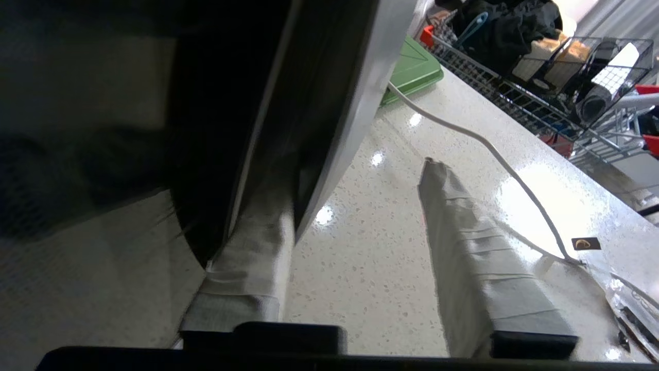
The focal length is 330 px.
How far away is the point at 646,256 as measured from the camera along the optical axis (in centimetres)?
48.8

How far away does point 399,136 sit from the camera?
42.8 cm

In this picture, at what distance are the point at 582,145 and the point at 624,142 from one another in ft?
0.311

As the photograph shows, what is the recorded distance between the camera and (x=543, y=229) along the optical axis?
1.411ft

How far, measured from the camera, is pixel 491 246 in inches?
3.38

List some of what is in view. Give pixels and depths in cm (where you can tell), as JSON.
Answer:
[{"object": "desk", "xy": [386, 268], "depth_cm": 30.4}, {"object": "small dark tag", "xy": [586, 243]}]

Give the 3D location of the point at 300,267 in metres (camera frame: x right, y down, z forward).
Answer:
(-0.025, 0.067, 0.273)

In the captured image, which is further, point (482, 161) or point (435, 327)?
point (482, 161)

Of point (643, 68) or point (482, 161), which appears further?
point (643, 68)

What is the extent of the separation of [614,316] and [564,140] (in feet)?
2.484

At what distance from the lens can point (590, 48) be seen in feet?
3.307

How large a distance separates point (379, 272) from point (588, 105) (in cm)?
93.8

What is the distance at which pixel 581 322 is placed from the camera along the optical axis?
1.178 ft

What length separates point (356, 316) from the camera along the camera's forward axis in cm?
26.5

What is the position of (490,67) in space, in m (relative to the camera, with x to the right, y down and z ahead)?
(0.494, -0.368, 1.005)

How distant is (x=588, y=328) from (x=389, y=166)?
28.2cm

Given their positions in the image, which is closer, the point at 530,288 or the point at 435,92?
the point at 530,288

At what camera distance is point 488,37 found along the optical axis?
97.7 cm
